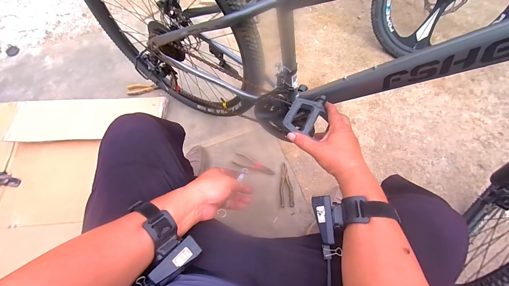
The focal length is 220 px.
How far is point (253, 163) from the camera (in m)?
0.83
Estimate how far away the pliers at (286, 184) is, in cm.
82.7
